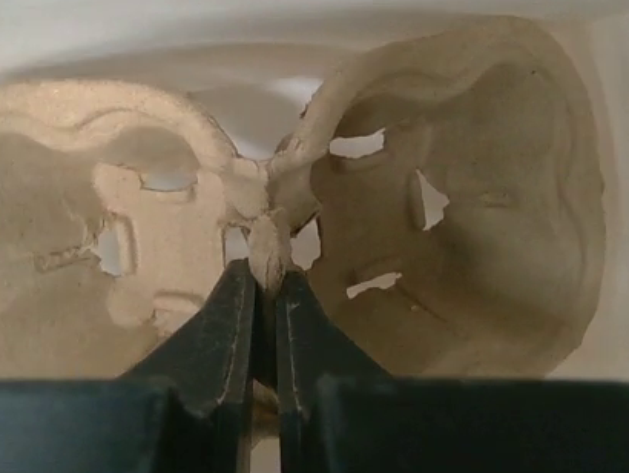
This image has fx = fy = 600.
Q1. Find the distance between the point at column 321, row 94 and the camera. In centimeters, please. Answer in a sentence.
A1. The point at column 321, row 94 is at a depth of 13.1 centimeters.

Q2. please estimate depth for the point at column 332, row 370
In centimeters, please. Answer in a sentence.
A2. The distance between the lens and the point at column 332, row 370 is 8.5 centimeters.

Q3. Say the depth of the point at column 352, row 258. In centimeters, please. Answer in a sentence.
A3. From the lens, the point at column 352, row 258 is about 18.7 centimeters away.

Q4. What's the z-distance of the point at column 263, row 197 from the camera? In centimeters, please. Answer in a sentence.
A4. The z-distance from the camera to the point at column 263, row 197 is 12.7 centimeters.

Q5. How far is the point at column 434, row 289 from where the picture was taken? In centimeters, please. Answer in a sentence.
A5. The point at column 434, row 289 appears at a camera distance of 18.6 centimeters.

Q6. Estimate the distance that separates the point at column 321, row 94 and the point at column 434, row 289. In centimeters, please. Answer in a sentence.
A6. Measured point to point, the point at column 321, row 94 and the point at column 434, row 289 are 8.0 centimeters apart.

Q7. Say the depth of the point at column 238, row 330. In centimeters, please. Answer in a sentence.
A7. The camera depth at the point at column 238, row 330 is 9.8 centimeters.

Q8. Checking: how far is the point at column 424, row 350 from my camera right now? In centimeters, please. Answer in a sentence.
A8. The point at column 424, row 350 is at a depth of 16.4 centimeters.

